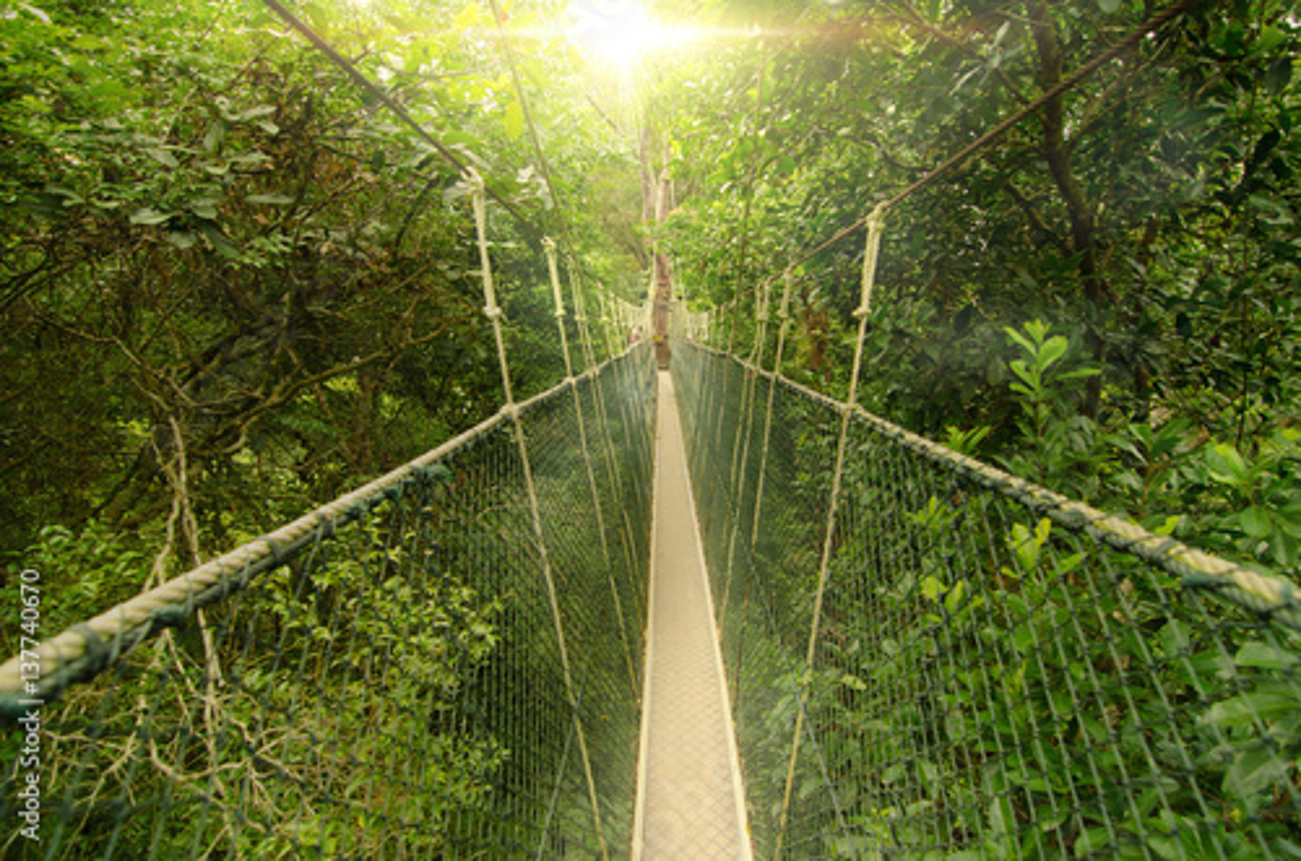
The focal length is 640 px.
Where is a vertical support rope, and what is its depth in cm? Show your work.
Pixel: (584, 440)
Edges: (547, 238), (636, 690)
Apparent size = sqrt((636 - 547)**2 + (690 - 238)**2) = 461 px
Actual size ~ 170.0 cm
Depth = focal length * actual size / apparent size = 640 * 170.0 / 461 = 236.0 cm
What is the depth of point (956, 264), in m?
1.94
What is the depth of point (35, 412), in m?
2.88
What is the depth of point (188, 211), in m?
1.79
